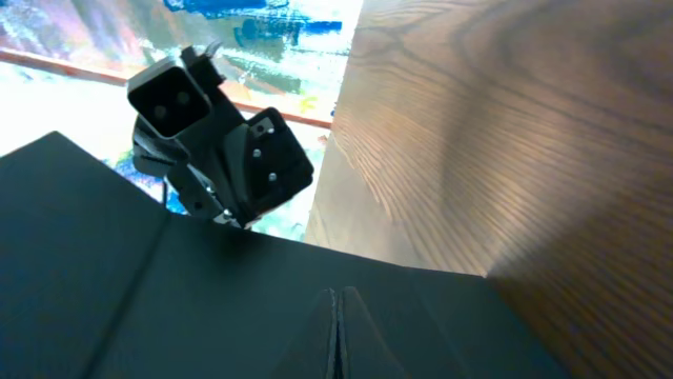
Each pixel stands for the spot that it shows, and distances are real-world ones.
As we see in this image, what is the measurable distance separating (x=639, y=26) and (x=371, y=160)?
422 millimetres

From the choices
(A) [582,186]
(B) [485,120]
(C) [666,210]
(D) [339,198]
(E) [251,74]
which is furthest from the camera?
(E) [251,74]

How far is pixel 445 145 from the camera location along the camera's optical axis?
394 millimetres

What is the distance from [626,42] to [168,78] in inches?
11.58

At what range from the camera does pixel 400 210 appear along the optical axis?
47.7 centimetres

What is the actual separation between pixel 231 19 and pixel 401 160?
2.600ft

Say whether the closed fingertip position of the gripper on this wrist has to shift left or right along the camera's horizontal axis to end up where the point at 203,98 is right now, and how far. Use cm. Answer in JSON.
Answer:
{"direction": "left", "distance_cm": 9.1}

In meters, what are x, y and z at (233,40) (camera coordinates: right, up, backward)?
(-0.302, 0.447, -1.031)

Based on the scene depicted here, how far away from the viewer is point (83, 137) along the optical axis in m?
1.074

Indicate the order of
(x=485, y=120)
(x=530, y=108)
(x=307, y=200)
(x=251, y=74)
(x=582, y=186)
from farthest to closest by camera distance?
1. (x=307, y=200)
2. (x=251, y=74)
3. (x=485, y=120)
4. (x=530, y=108)
5. (x=582, y=186)

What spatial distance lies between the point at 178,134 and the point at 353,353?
22.6cm

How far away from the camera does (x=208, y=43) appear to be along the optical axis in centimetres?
102.4

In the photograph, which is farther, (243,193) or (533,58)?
(533,58)

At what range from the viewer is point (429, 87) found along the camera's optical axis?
0.450 metres

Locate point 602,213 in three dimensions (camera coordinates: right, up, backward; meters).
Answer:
(0.169, -0.016, -0.213)

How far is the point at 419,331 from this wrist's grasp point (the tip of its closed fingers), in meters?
0.153

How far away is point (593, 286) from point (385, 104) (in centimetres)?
43.5

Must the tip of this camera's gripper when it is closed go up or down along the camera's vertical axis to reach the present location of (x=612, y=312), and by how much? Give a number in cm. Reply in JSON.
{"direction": "down", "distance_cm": 3.8}

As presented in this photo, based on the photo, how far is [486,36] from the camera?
0.349 meters

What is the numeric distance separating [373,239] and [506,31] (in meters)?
0.341

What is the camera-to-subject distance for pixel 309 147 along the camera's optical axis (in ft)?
4.021

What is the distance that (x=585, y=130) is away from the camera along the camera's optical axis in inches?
9.11

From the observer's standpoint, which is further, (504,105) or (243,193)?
(504,105)

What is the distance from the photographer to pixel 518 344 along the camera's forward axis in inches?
9.25

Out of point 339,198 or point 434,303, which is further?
point 339,198

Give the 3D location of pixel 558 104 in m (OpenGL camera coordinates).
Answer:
(0.170, 0.062, -0.254)

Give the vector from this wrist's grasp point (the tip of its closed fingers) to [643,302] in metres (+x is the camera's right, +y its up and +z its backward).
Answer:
(0.170, -0.028, -0.091)
